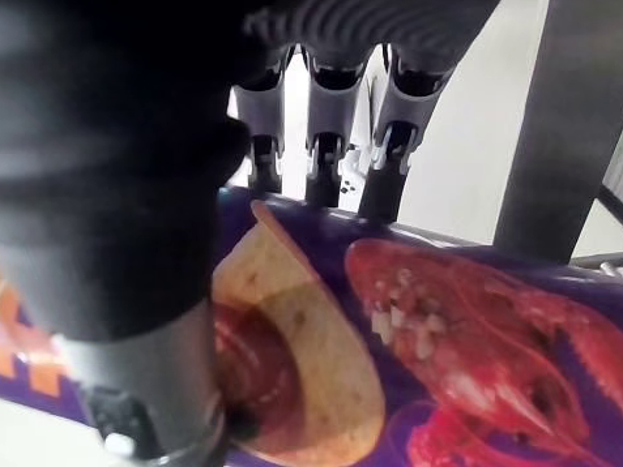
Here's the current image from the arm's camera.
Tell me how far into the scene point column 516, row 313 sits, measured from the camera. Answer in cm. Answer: 9.8 cm
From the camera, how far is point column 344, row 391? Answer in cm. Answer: 9.2 cm
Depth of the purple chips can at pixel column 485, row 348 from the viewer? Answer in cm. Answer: 9.5 cm
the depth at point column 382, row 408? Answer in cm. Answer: 9.2 cm
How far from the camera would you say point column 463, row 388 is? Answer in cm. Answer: 9.3 cm
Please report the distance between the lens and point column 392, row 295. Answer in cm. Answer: 9.8 cm
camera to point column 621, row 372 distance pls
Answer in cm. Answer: 9.4 cm
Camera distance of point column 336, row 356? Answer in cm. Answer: 9.3 cm
